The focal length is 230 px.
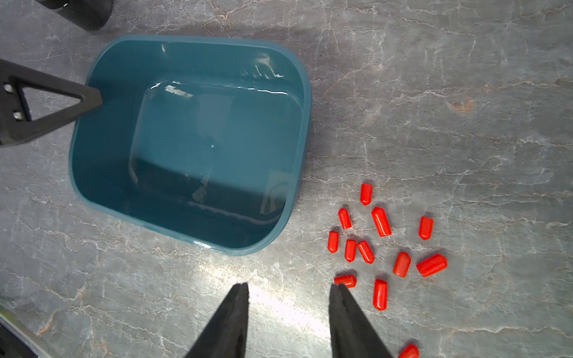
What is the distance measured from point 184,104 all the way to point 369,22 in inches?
8.63

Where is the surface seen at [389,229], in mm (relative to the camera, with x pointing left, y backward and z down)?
(-91, -209, 41)

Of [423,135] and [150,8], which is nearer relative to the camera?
[423,135]

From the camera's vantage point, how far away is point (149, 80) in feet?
0.90

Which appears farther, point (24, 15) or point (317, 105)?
point (24, 15)

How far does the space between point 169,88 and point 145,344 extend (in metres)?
0.28

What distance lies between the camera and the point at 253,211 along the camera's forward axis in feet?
0.81

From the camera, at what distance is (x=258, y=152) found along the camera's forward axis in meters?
0.25

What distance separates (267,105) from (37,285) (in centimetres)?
40.2

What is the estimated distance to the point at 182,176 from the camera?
0.889ft

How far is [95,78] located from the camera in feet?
0.76

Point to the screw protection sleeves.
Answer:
[346,280]

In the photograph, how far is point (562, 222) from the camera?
0.607 ft

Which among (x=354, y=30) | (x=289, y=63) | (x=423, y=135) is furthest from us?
(x=354, y=30)

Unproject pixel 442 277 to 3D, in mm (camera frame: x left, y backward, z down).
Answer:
(-133, -203, 78)

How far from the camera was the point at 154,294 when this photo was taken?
0.28 meters

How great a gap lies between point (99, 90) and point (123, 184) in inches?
3.98

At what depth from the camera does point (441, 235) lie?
0.20 metres
